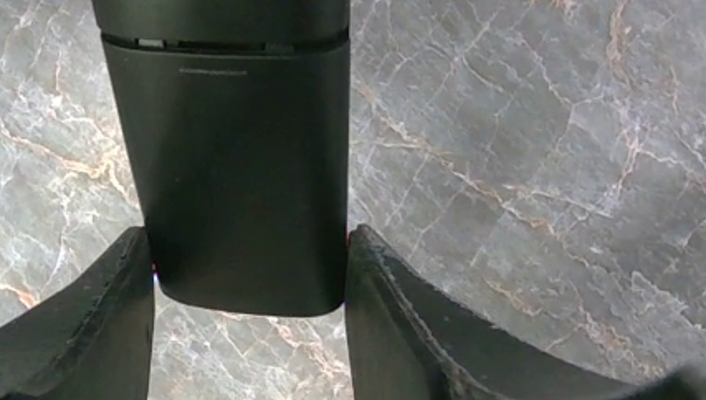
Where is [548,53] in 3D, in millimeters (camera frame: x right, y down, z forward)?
(66, -51, 253)

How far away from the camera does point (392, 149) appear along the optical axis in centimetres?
26.1

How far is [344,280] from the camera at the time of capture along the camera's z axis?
0.14 metres

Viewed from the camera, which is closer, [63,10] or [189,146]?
[189,146]

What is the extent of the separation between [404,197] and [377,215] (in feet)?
0.04

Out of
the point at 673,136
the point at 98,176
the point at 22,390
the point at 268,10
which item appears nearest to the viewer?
the point at 22,390

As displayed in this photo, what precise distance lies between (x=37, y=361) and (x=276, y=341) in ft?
0.66

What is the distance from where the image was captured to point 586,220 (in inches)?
10.14

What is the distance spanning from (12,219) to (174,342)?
0.277 feet

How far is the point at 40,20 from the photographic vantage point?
0.27 metres

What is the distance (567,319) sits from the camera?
262 millimetres

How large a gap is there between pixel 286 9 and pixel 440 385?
0.06 meters

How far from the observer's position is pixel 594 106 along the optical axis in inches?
9.97

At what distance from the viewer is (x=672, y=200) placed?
0.834 feet

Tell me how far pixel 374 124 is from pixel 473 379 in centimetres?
19.2

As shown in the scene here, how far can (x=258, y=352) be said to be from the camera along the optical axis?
0.27m

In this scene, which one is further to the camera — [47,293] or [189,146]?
[47,293]

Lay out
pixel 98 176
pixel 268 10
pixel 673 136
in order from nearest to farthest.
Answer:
pixel 268 10 < pixel 673 136 < pixel 98 176

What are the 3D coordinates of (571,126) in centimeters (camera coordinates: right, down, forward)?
(7.3, -2.6, 25.5)

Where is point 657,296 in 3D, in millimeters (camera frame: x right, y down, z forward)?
(101, 32, 258)

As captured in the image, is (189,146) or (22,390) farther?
(189,146)

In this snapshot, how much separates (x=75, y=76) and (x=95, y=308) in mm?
202

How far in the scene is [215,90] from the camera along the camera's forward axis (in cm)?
11.0
